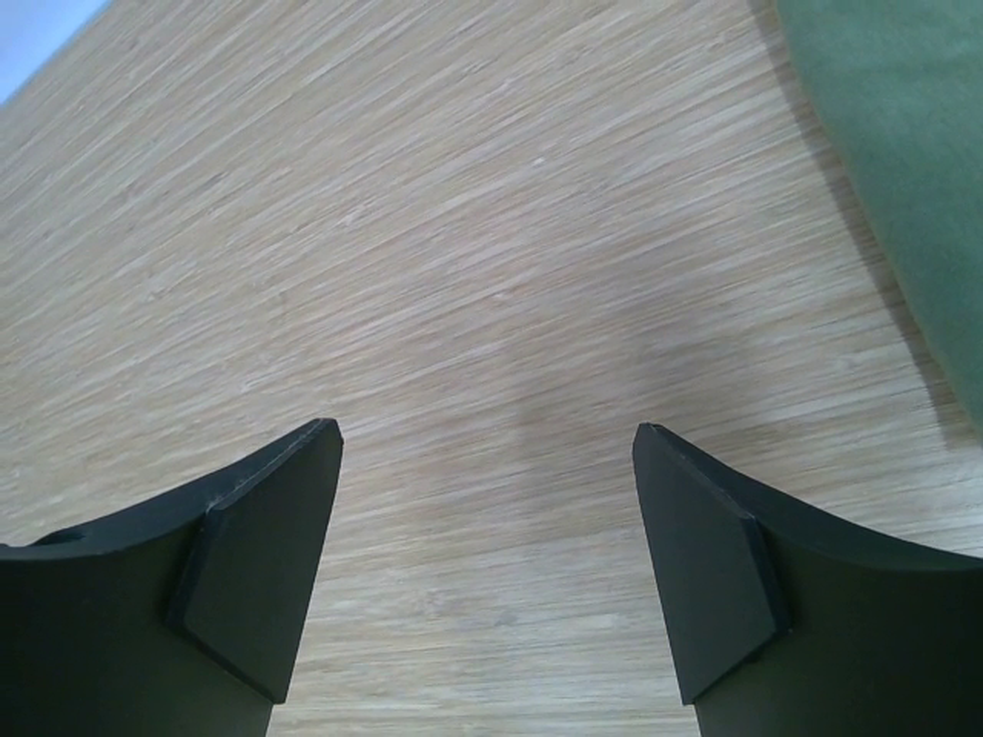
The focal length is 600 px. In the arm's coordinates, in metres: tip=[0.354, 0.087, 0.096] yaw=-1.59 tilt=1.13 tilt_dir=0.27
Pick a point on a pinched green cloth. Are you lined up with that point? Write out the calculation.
Pinched green cloth: pixel (888, 69)
Going straight down, the gripper lands at: (600, 452)
Error right in the picture ≈ 0.097 m
Error up in the picture ≈ 0.099 m
Picture right, in the arm's axes = (cos(yaw), sin(yaw)) = (cos(-1.59), sin(-1.59)) = (-0.019, -1.000)
Picture up, in the arm's axes = (-sin(yaw), cos(yaw)) = (1.000, -0.019)
Move = error right × picture right + error up × picture up = 0.097 × (-0.019, -1.000) + 0.099 × (1.000, -0.019) = (0.097, -0.099) m
Goal = tip + move = (0.354, 0.087) + (0.097, -0.099) = (0.451, -0.012) m
Length of the move = √(0.097² + (-0.099)²) = 0.139 m
Lined up (within 0.02 m)? 0.139 ≥ 0.02, so no
